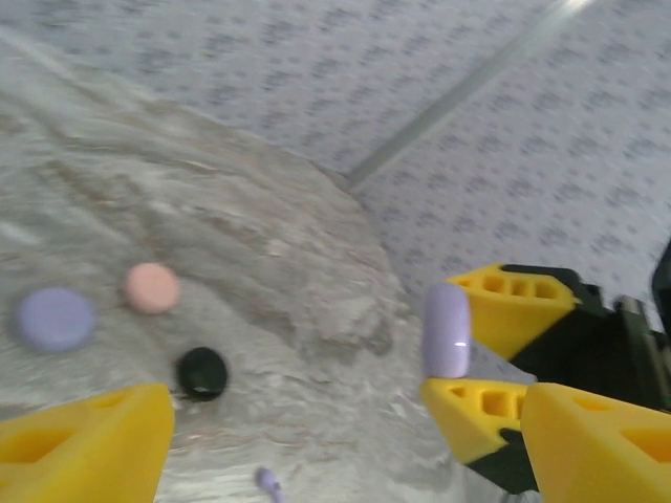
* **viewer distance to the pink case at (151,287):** 0.369 m
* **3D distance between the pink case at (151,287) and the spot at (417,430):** 0.452 m
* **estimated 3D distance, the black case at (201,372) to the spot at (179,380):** 0.020 m
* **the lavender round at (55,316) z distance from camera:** 0.303 m
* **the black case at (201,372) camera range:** 0.362 m
